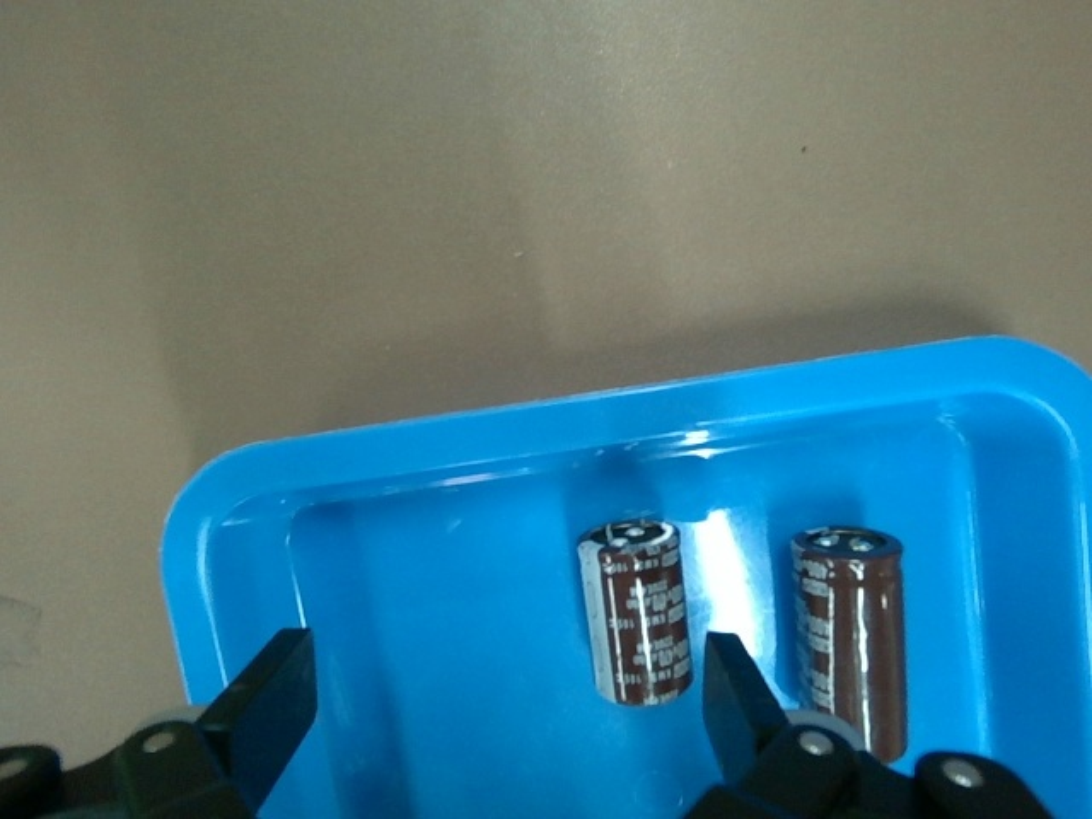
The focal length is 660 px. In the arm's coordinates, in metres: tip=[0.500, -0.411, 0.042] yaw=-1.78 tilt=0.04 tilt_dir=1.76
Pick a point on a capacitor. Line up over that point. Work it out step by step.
Capacitor: at (632, 558)
Going straight down, the gripper lands at: (525, 595)
Gap right in the picture ≈ 0.032 m
Gap up in the picture ≈ 0.021 m
Picture right, in the arm's axes = (cos(yaw), sin(yaw)) = (cos(-1.78), sin(-1.78)) = (-0.208, -0.978)
Picture up, in the arm's axes = (-sin(yaw), cos(yaw)) = (0.978, -0.208)
Move = gap right * picture right + gap up * picture up = 0.032 * (-0.208, -0.978) + 0.021 * (0.978, -0.208) = (0.014, -0.036) m
Target = tip + move = (0.500, -0.411) + (0.014, -0.036) = (0.514, -0.447) m
Distance to move = sqrt(0.014^2 + (-0.036)^2) = 0.039 m
Lined up already (within 0.02 m)? 0.039 >= 0.02, so no
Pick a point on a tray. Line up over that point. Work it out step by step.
Tray: at (415, 541)
Going straight down, the gripper lands at: (525, 595)
Gap right in the picture ≈ -0.035 m
Gap up in the picture ≈ 0.018 m
Picture right, in the arm's axes = (cos(yaw), sin(yaw)) = (cos(-1.78), sin(-1.78)) = (-0.208, -0.978)
Picture up, in the arm's axes = (-sin(yaw), cos(yaw)) = (0.978, -0.208)
Move = gap right * picture right + gap up * picture up = -0.035 * (-0.208, -0.978) + 0.018 * (0.978, -0.208) = (0.025, 0.030) m
Target = tip + move = (0.500, -0.411) + (0.025, 0.030) = (0.525, -0.381) m
Distance to move = sqrt(0.025^2 + 0.030^2) = 0.039 m
Lined up already (within 0.02 m)? 0.039 >= 0.02, so no
